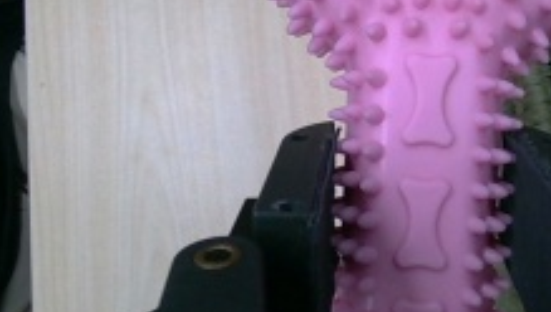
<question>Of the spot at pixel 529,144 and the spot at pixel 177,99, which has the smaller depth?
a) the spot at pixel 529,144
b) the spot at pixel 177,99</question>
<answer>a) the spot at pixel 529,144</answer>
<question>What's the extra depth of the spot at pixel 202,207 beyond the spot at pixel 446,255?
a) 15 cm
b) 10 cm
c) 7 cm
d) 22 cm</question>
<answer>d) 22 cm</answer>
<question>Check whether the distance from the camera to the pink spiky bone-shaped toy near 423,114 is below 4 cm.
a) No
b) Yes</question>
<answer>a) No</answer>
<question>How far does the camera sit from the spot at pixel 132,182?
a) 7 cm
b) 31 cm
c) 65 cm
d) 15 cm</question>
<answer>b) 31 cm</answer>
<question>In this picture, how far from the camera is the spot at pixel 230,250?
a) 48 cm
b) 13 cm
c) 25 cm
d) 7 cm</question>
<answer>d) 7 cm</answer>
